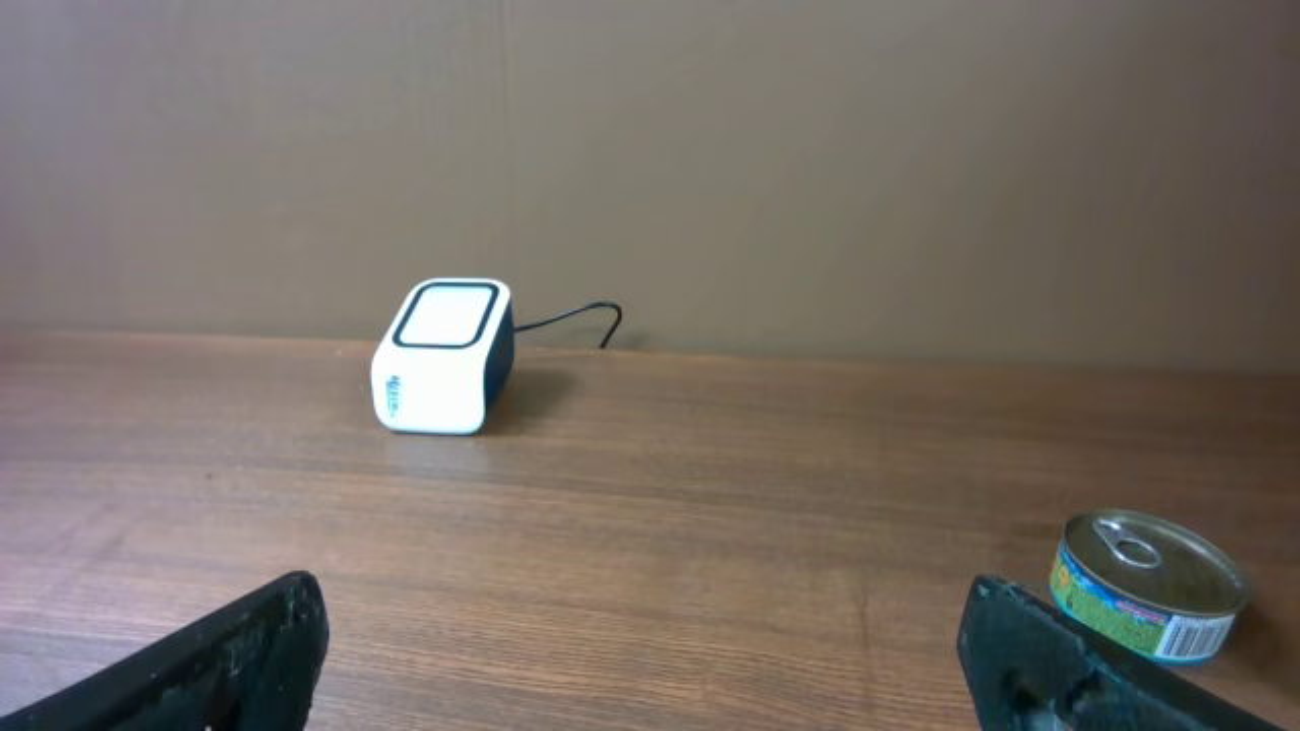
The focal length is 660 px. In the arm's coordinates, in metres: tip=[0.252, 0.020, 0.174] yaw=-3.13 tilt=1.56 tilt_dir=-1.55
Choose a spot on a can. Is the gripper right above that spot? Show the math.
Can: pixel (1148, 585)
Spot straight below the gripper: below the picture
Gap right in the picture ≈ 0.230 m
Gap up in the picture ≈ 0.162 m
Picture right, in the arm's axes = (cos(yaw), sin(yaw)) = (cos(-3.13), sin(-3.13)) = (-1.000, -0.012)
Picture up, in the arm's axes = (-sin(yaw), cos(yaw)) = (0.012, -1.000)
Move = gap right × picture right + gap up × picture up = 0.230 × (-1.000, -0.012) + 0.162 × (0.012, -1.000) = (-0.228, -0.165) m
Goal = tip + move = (0.252, 0.020) + (-0.228, -0.165) = (0.024, -0.145) m
Distance to move = √((-0.228)² + (-0.165)²) = 0.281 m
Lined up (within 0.02 m)? 0.281 ≥ 0.02, so no
